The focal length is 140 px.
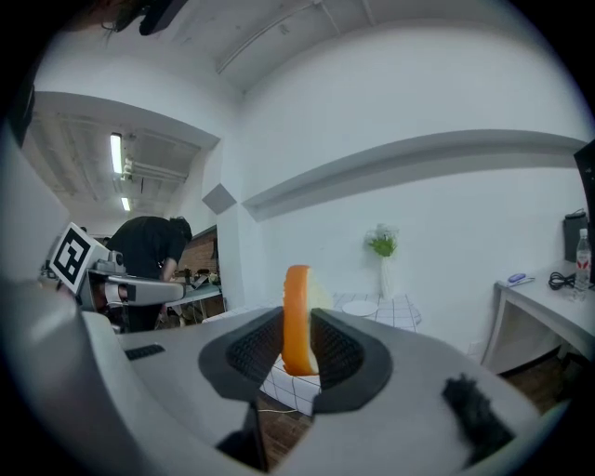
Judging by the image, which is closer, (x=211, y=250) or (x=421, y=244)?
(x=421, y=244)

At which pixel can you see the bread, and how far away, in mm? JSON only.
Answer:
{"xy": [297, 321], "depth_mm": 102}

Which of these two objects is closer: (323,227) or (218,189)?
(323,227)

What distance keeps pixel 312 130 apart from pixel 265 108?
2.247 feet

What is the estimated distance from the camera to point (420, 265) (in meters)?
0.542

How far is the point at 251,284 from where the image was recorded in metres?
0.991

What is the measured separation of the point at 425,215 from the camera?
1.754ft

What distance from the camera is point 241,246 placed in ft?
3.207

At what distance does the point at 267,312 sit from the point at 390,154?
82.7 cm

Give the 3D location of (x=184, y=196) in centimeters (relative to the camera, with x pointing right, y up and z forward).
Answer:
(-213.2, 73.9, 214.5)

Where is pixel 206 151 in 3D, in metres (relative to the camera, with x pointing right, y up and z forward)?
(-0.939, 0.871, 1.154)

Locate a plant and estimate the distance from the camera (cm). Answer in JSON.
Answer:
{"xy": [383, 245], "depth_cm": 56.5}

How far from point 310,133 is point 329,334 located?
92.3 centimetres

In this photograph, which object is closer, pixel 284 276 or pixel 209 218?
pixel 284 276

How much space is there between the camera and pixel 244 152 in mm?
1052

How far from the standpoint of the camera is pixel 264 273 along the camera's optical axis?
1.085m

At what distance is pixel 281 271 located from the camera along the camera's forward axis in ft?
3.263

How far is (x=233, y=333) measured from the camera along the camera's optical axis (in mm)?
64

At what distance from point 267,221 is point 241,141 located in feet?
2.649
